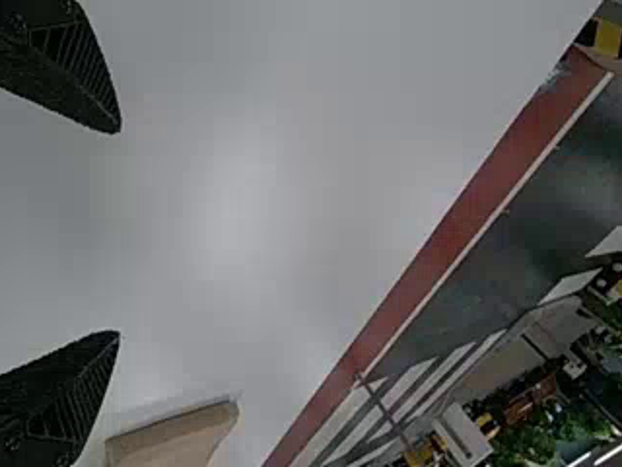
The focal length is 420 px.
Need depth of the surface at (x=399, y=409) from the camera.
The depth of the surface at (x=399, y=409) is 18.6ft.
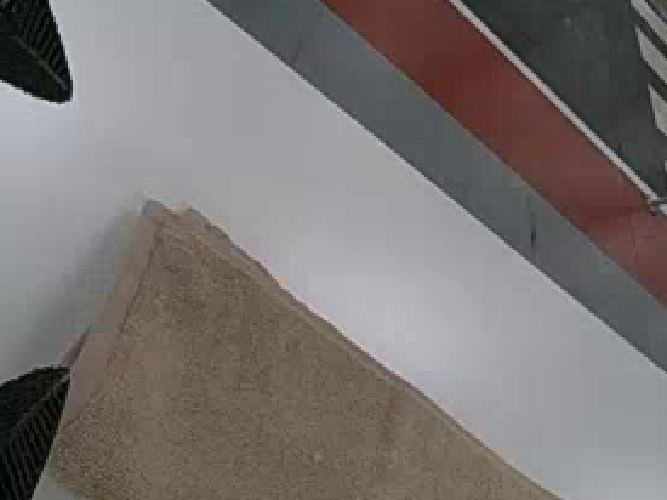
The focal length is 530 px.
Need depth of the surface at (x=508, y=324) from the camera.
The depth of the surface at (x=508, y=324) is 1.6ft.
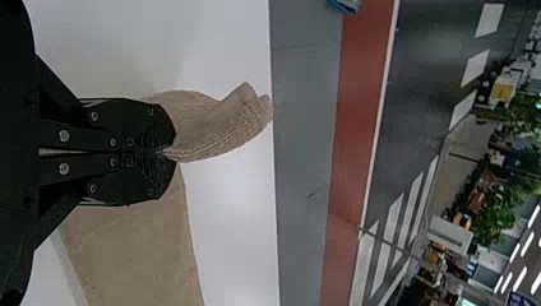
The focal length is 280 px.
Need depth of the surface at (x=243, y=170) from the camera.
The depth of the surface at (x=243, y=170) is 1.8ft.
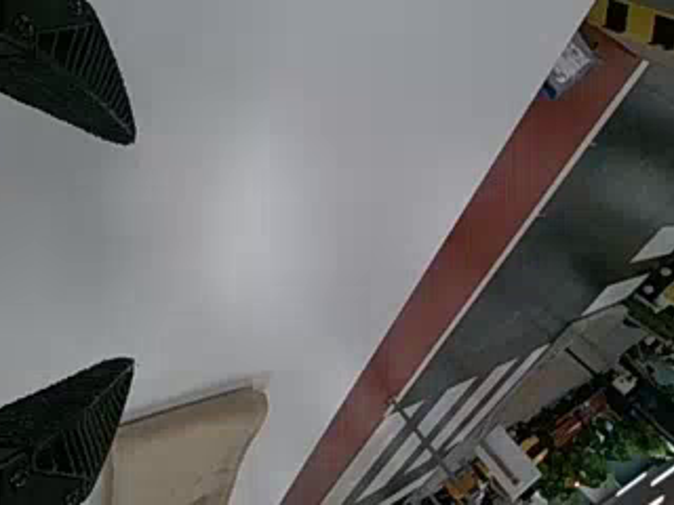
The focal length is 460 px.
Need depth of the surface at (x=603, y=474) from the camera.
The depth of the surface at (x=603, y=474) is 29.1ft.
